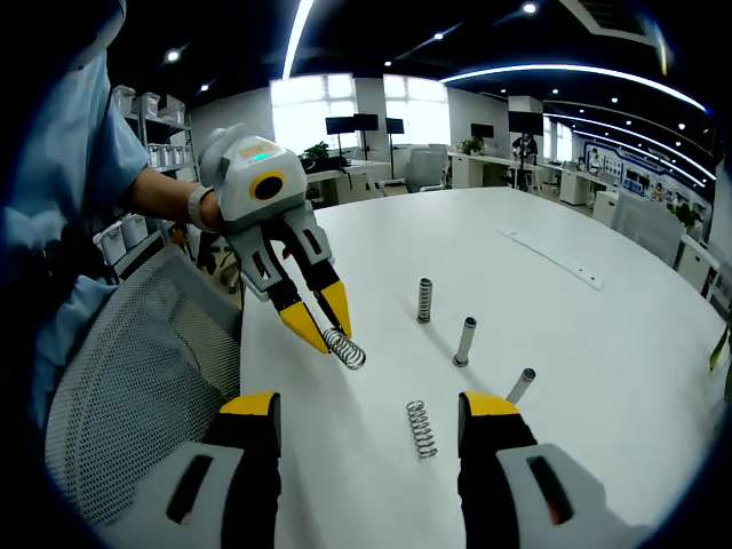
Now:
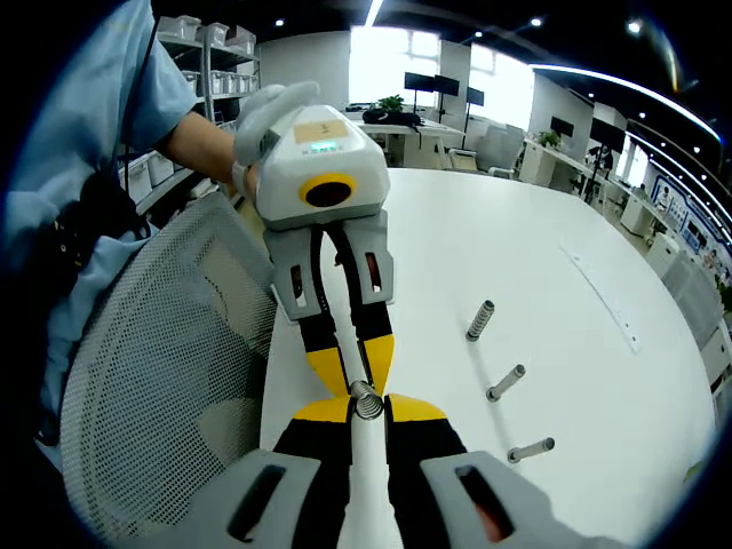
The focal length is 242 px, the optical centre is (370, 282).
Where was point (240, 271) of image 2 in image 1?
[204, 315]
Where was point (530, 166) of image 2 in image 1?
[459, 177]
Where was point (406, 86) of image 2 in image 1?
[329, 131]
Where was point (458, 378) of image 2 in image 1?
[420, 355]
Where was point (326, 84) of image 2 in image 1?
hidden
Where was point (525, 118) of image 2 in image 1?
[445, 133]
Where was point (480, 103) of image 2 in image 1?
[401, 131]
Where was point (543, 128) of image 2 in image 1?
[465, 137]
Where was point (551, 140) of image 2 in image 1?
[474, 146]
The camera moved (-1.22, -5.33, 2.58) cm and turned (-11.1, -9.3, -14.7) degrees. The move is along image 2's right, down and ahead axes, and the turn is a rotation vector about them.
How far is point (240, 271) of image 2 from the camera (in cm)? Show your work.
Same point in image 1: (204, 315)
Lens distortion: too large to triangulate
Estimated depth ~ 30.3 cm
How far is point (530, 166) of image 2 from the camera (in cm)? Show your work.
Same point in image 1: (459, 177)
Lens distortion: too large to triangulate
Estimated depth ~ 282.4 cm
